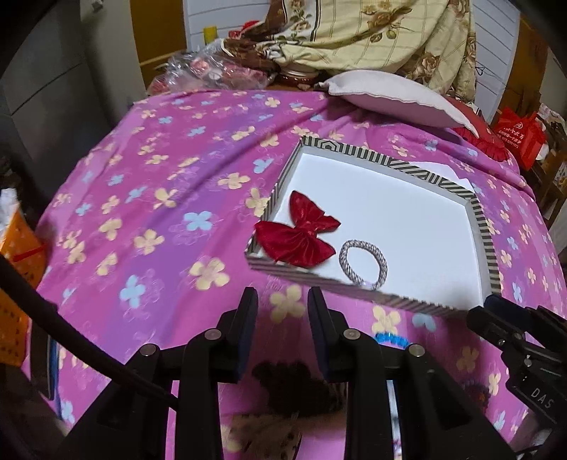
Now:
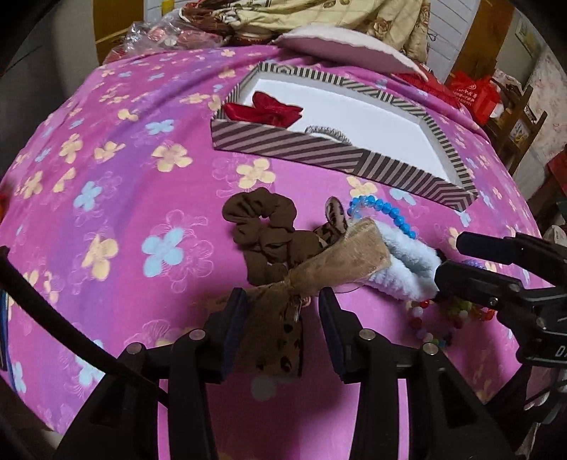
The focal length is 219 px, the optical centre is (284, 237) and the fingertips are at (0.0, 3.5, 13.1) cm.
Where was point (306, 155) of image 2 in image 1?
[336, 290]
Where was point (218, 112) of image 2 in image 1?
[252, 240]
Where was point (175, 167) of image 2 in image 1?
[213, 286]
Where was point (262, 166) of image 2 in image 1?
[294, 296]
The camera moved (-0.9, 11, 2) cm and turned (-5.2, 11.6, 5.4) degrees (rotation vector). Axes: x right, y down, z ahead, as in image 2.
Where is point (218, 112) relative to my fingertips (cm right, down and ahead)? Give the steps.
Same point in image 1: (252, 240)
Lens distortion: too large to triangulate
Estimated depth ≈ 18.3 cm
Right of the camera ≈ -6.5 cm
Down from the camera ≈ -12.4 cm
From the fingertips = (right, down, depth) − fingertips = (-6.5, -12.4, 18.3) − (0.0, 3.5, 13.1) = (-6.5, -15.9, 5.2) cm
Between the fingers? no
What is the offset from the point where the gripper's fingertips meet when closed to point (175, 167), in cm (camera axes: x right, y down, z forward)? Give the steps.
Same point in image 1: (213, 286)
Lens distortion: too large to triangulate
Estimated depth ≈ 18.7 cm
Right of the camera ≈ -10.7 cm
Down from the camera ≈ -6.9 cm
From the fingertips = (right, down, depth) − fingertips = (-10.7, -6.9, 18.7) − (0.0, 3.5, 13.1) = (-10.7, -10.4, 5.6) cm
Between the fingers? no
